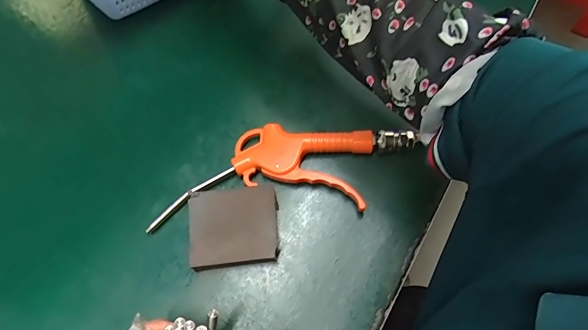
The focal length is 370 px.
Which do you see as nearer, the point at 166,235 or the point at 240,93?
the point at 166,235

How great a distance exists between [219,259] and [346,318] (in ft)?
0.404

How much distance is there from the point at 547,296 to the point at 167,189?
32.1cm

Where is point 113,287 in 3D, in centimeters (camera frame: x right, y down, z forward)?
(-16.8, 11.4, 34.1)

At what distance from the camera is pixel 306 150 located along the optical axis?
364 millimetres

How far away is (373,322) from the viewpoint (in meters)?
0.318

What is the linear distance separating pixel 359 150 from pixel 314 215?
0.256 ft

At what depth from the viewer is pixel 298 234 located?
349mm

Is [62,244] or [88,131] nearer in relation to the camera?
[62,244]

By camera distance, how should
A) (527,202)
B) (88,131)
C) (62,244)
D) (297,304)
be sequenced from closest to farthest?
(527,202) < (297,304) < (62,244) < (88,131)

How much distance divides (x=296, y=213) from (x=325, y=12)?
7.23 inches

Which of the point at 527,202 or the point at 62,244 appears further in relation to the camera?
the point at 62,244

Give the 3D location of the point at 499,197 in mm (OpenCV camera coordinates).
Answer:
(122, 20, 218)

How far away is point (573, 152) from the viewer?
0.172m

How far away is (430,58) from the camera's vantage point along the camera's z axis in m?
0.223

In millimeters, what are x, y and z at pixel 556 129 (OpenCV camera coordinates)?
(128, -17, 179)

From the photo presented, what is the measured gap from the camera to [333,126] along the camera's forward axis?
399 mm

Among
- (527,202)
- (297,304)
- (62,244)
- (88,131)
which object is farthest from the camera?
(88,131)

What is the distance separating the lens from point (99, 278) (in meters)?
0.345

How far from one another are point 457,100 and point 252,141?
0.222 m

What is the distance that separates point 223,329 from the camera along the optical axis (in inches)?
12.61

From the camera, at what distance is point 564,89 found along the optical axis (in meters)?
0.181

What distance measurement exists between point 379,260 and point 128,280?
0.234 meters
